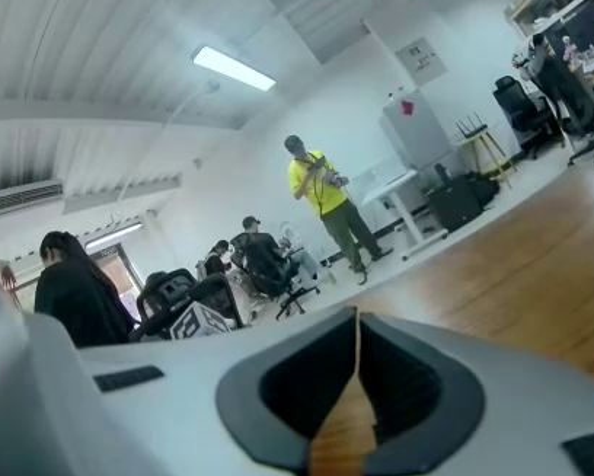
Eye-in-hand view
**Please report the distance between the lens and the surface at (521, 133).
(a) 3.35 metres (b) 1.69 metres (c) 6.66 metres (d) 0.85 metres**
(b)

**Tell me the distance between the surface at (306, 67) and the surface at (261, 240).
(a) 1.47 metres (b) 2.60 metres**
(b)

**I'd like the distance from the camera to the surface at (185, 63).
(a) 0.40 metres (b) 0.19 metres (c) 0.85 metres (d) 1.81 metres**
(d)

